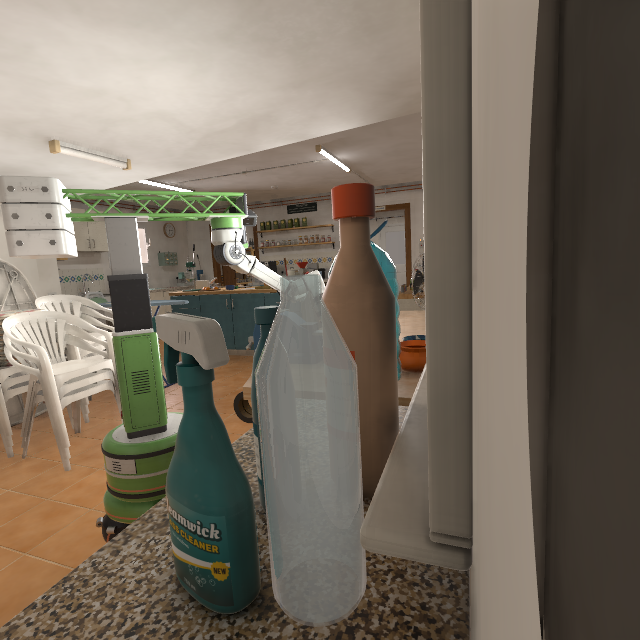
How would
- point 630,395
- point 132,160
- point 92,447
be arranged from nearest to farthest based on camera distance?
1. point 630,395
2. point 92,447
3. point 132,160

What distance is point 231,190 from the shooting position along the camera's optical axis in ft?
21.36

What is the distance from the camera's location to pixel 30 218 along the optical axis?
1345mm

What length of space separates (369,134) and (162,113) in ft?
8.07

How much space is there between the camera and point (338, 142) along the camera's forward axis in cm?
425.0

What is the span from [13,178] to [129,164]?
1.72 metres

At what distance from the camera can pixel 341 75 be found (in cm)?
192.9

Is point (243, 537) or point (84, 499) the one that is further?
point (84, 499)

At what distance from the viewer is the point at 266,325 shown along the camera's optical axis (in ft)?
1.56

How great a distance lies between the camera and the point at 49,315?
276.0cm

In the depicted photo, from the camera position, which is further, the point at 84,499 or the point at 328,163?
the point at 328,163

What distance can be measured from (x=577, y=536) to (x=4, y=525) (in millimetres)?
2383

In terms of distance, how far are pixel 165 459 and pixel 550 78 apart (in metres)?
1.74

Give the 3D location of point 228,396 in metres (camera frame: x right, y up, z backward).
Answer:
(-0.844, -0.705, -3.616)

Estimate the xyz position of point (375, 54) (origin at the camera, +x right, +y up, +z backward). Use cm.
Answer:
(24.9, 119.3, -176.2)

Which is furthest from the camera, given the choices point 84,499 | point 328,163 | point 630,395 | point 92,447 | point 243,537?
point 328,163

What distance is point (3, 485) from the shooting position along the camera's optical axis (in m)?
2.26

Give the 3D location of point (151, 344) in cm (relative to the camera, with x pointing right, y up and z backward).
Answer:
(-67.8, -9.9, -157.9)

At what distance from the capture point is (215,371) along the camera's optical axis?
14.875 feet

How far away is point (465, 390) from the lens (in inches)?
10.34

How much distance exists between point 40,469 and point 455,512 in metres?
2.93

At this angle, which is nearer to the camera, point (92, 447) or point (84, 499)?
point (84, 499)

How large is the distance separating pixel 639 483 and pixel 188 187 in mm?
6509
